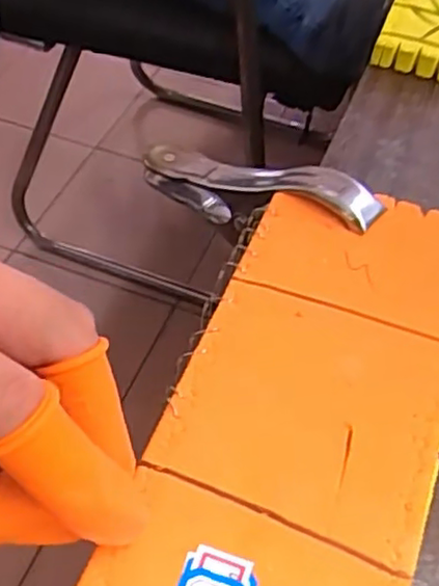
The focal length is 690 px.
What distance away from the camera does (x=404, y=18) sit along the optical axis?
394 millimetres

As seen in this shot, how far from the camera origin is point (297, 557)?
181 mm

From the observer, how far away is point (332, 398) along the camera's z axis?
0.701 feet

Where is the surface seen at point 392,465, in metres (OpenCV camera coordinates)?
(0.051, 0.051, 0.199)

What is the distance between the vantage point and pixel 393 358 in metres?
0.23

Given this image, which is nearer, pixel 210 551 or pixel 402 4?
pixel 210 551

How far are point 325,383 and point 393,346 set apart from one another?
2.9 cm

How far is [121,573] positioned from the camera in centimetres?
17.6

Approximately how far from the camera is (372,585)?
0.580ft

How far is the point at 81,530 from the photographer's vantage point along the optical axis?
16.8 centimetres

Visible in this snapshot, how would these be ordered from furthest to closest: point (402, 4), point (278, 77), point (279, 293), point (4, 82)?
point (4, 82), point (278, 77), point (402, 4), point (279, 293)

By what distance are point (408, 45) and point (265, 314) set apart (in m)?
0.21

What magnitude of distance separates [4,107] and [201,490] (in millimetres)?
1384

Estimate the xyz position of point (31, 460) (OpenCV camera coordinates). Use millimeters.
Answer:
(-43, 39, 155)

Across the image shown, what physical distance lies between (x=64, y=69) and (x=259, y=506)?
2.914 ft

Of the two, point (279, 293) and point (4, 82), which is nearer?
point (279, 293)

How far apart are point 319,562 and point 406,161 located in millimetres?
211

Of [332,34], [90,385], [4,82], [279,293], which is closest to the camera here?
[90,385]

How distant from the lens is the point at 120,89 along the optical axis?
4.560 ft

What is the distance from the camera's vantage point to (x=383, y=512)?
0.19 meters

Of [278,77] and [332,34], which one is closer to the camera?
[332,34]

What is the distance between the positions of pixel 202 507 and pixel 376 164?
19.9cm

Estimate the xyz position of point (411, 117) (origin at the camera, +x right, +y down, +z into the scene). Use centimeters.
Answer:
(9.6, -8.7, 35.3)
